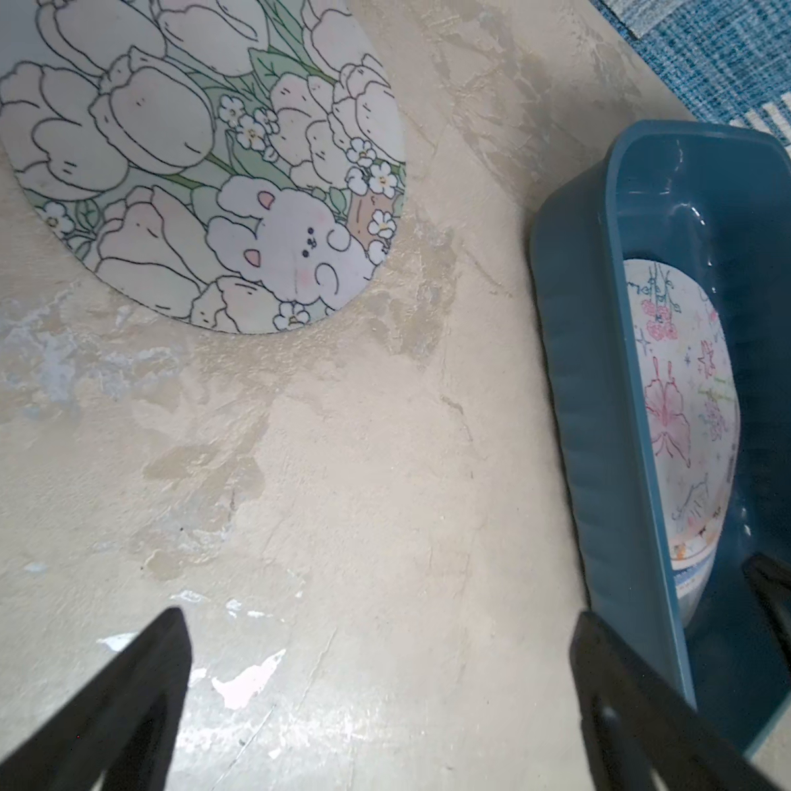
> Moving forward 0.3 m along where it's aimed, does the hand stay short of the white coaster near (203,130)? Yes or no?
no
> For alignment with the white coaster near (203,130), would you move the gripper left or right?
left
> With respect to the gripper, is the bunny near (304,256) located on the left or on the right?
left
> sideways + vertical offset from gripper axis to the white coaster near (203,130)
left by 81 mm, then up by 94 mm
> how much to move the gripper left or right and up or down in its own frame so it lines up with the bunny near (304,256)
left by 42 mm, then up by 44 mm
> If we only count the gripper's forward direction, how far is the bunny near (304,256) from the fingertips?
about 149 mm
